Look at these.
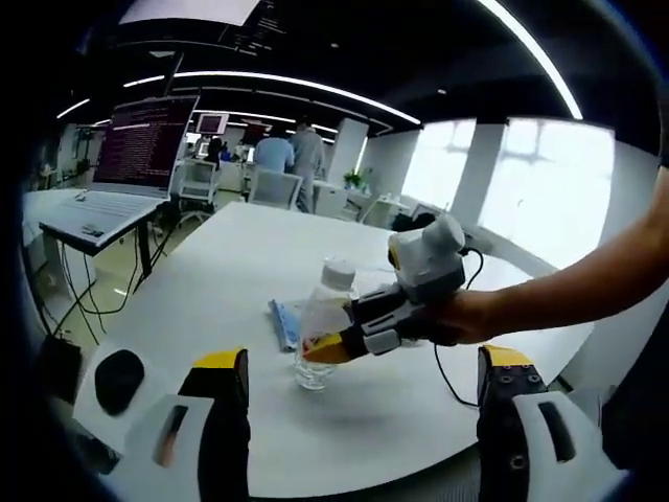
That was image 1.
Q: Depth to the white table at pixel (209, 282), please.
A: ~387mm
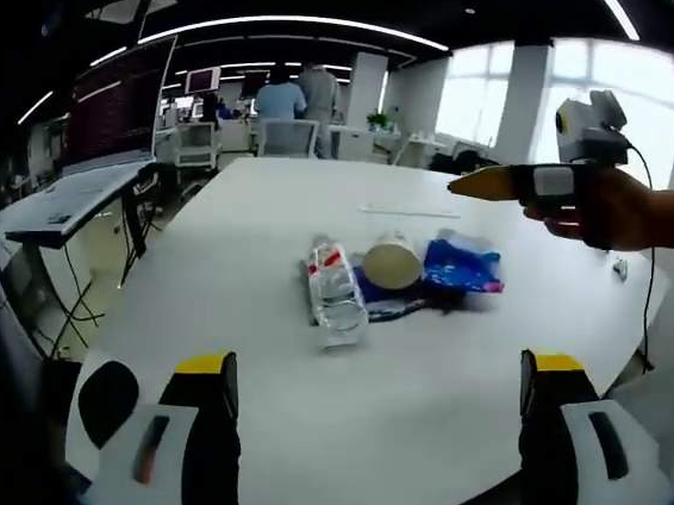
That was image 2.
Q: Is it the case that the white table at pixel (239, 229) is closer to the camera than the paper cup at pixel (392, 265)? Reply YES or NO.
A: NO
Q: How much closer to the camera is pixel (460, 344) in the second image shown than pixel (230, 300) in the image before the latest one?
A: 100mm
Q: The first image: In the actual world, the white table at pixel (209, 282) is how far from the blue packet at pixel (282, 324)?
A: ~200mm
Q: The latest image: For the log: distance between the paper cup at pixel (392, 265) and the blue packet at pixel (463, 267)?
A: ~121mm
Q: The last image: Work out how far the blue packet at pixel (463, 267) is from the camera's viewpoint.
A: ~343mm
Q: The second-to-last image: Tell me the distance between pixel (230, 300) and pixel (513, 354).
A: ~426mm
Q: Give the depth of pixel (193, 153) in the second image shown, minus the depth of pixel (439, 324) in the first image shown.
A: 2036mm
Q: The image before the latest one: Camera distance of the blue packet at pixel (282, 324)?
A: ~338mm
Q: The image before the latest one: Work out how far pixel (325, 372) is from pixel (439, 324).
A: ~143mm
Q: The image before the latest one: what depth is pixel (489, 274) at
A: ~1114mm
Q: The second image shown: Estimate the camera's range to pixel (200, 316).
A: ~273mm
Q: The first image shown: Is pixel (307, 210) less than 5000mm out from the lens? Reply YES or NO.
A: YES
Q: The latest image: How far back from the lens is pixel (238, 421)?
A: ~174mm
